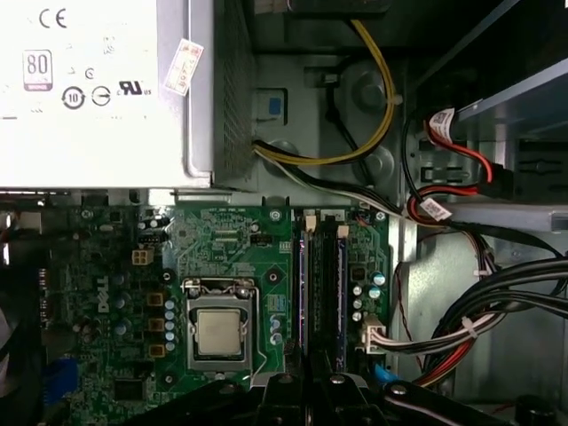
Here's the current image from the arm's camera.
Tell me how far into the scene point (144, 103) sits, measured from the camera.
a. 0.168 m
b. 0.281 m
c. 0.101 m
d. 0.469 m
c. 0.101 m
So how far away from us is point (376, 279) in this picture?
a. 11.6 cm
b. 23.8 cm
b. 23.8 cm
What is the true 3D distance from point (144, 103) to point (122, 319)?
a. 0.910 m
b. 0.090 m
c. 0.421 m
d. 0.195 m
d. 0.195 m
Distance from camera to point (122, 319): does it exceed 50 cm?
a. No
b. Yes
a. No
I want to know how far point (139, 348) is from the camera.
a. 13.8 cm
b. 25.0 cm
b. 25.0 cm
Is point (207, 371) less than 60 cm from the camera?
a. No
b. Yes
b. Yes
